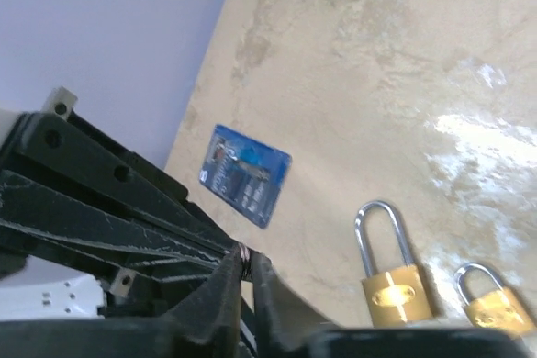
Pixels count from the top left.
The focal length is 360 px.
To guide a person at the camera from the brass padlock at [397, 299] to the blue card pack, do I say go left or right?
1: right 2: left

2

If the camera wanted to lean toward the brass padlock, which way would it lean, right or left?
1: right 2: left

1

Suppose you skip the brass padlock except when it is farther from the camera than the blue card pack. Do you skip the brass padlock?
1: yes 2: no

1

Which is safer from a crop that removes the top part of the photo, the brass padlock or the blue card pack?
1: the brass padlock 2: the blue card pack

1

